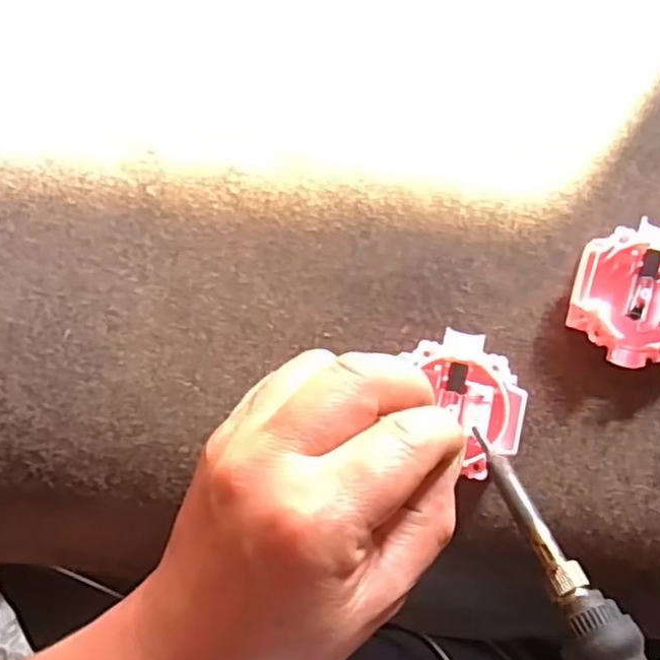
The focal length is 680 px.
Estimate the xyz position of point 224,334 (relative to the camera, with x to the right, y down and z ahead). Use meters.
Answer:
(-0.039, 0.004, 0.267)

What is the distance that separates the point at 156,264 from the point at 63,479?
0.089 metres

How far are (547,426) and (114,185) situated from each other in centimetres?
19.2

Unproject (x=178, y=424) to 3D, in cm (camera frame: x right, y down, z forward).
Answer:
(-5.6, 3.8, 26.0)

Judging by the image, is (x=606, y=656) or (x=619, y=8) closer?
(x=606, y=656)

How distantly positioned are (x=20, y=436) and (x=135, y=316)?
61mm

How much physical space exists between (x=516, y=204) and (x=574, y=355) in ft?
0.212

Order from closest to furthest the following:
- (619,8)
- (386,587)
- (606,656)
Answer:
(606,656)
(386,587)
(619,8)

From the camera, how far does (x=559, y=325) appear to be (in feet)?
0.859

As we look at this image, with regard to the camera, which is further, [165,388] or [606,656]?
[165,388]

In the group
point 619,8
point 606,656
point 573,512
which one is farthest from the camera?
point 619,8

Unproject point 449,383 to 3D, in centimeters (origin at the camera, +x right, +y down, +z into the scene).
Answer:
(4.5, 2.1, 24.8)

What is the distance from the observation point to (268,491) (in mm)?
188

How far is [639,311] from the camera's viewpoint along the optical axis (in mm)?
248

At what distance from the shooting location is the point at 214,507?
0.198 metres

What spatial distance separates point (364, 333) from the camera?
0.870 ft

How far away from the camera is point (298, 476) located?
189 millimetres

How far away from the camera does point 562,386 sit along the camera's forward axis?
25.8cm

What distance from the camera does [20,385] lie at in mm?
266

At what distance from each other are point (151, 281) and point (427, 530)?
142 millimetres

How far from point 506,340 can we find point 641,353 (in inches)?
2.01

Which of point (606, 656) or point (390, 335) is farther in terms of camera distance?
point (390, 335)

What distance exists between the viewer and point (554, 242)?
10.58 inches
